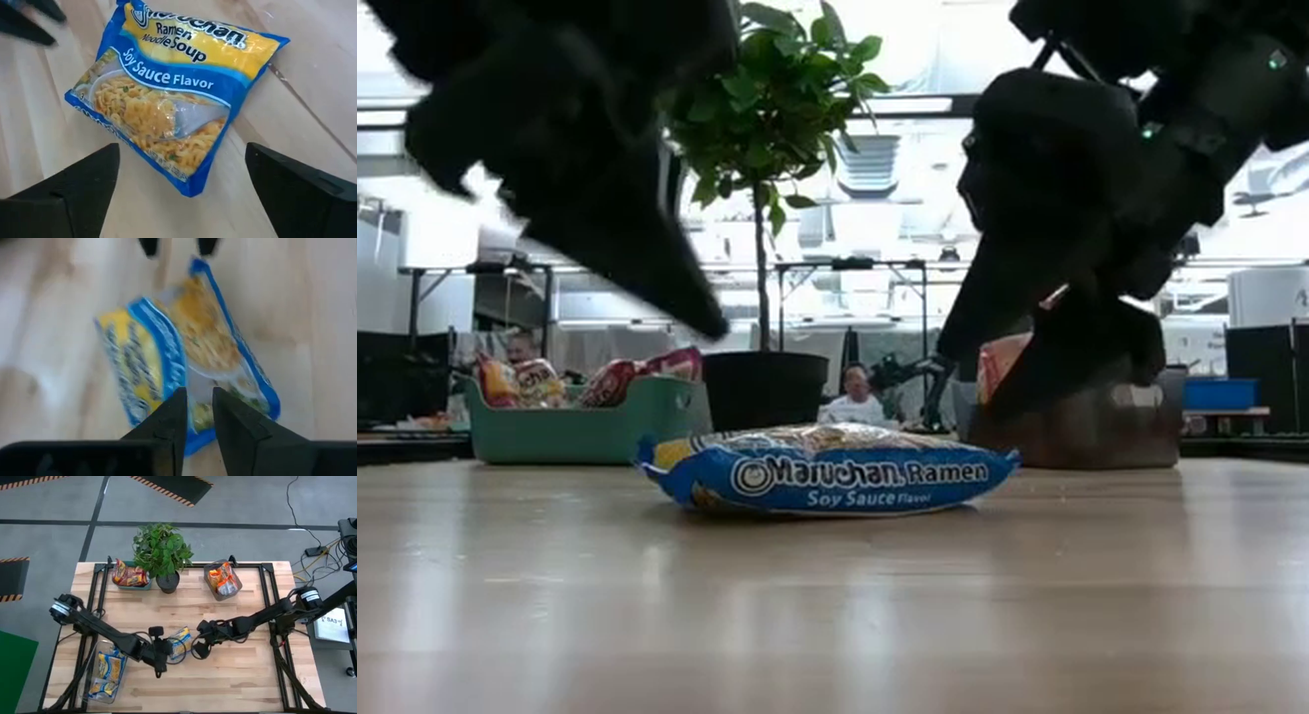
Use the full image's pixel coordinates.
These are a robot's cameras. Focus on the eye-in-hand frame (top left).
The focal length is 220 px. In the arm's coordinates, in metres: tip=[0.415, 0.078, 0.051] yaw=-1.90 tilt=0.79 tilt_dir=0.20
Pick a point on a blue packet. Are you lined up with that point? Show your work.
Blue packet: pixel (172, 108)
Where the gripper would land if lowered vertically: (203, 159)
Error right in the image: about -0.015 m
Error up in the image: about 0.031 m
Image right, in the arm's axes = (cos(yaw), sin(yaw)) = (cos(-1.90), sin(-1.90)) = (-0.323, -0.946)
Image up, in the arm's axes = (-sin(yaw), cos(yaw)) = (0.946, -0.323)
Move = error right * image right + error up * image up = -0.015 * (-0.323, -0.946) + 0.031 * (0.946, -0.323) = (0.034, 0.004) m
Goal = tip + move = (0.415, 0.078) + (0.034, 0.004) = (0.449, 0.082) m
Length of the move = sqrt(0.034^2 + 0.004^2) = 0.034 m
Lined up (within 0.02 m)? 0.034 >= 0.02, so no
